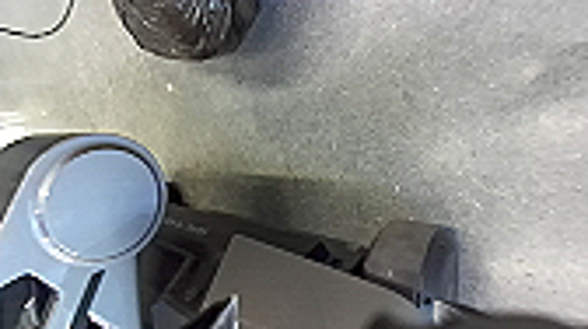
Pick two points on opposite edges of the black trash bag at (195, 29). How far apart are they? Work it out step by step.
Real size ≈ 16.5 cm
Edges: (127, 29), (246, 29)
Apparent size = 246 − 127 = 119 px
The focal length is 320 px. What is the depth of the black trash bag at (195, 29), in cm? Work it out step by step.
Depth = focal length × real size ÷ apparent size = 320 × 16.5 ÷ 119 = 44.4 cm
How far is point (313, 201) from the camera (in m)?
0.491
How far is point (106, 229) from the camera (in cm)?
28.0
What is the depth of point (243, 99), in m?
0.530
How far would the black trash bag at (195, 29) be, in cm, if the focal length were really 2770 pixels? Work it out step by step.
Depth = focal length × real size ÷ apparent size = 2770 × 16.5 ÷ 119 = 384.1 cm
